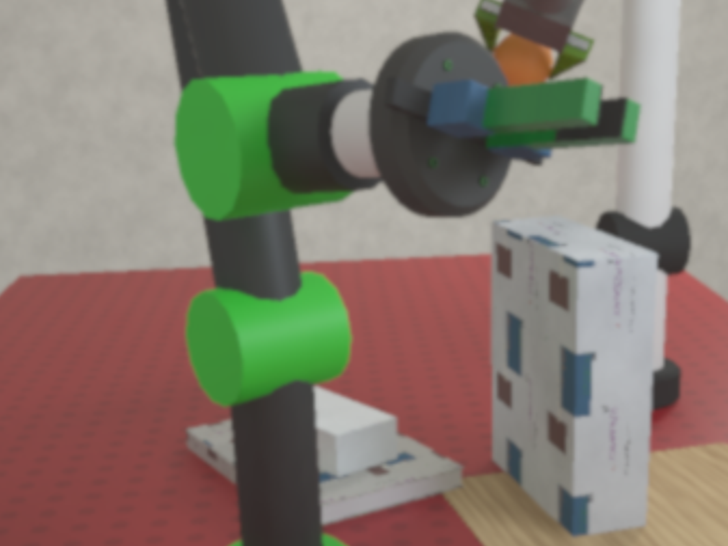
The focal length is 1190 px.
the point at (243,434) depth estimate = 74 centimeters
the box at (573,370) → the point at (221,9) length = 36 centimeters
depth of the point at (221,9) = 65 centimeters
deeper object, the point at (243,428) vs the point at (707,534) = the point at (707,534)
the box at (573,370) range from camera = 84 centimeters
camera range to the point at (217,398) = 73 centimeters
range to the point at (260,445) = 73 centimeters
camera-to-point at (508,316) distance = 96 centimeters
